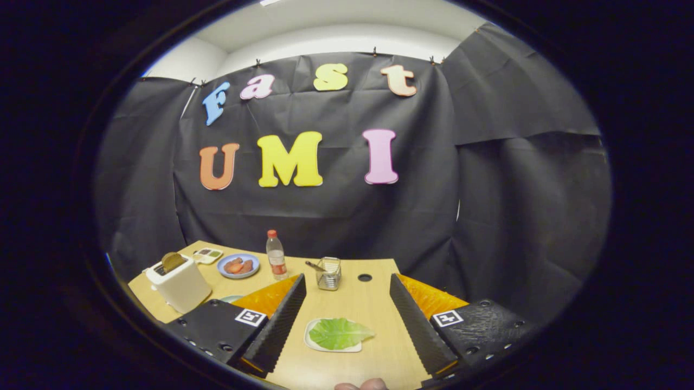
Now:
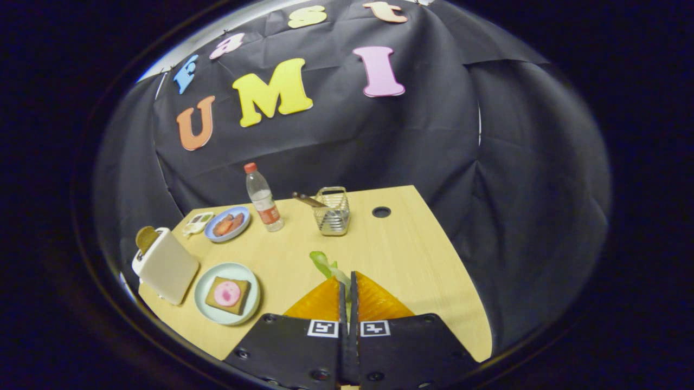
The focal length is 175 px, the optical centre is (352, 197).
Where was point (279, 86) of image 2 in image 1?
[297, 157]
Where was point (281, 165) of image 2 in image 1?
[289, 228]
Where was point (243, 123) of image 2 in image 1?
[261, 183]
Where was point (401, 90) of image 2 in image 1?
[395, 178]
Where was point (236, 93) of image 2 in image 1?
[259, 151]
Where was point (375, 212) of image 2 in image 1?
[360, 277]
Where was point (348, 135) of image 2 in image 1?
[347, 213]
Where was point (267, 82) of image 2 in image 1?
[287, 150]
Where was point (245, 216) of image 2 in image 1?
[254, 263]
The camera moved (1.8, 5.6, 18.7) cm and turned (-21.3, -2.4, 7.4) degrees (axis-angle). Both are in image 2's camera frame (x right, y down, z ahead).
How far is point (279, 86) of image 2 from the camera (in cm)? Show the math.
In image 1: (297, 157)
Lens distortion: too large to triangulate
Depth ≈ 54.7 cm
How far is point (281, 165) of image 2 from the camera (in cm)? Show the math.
In image 1: (289, 228)
Lens distortion: too large to triangulate
Depth ≈ 72.9 cm
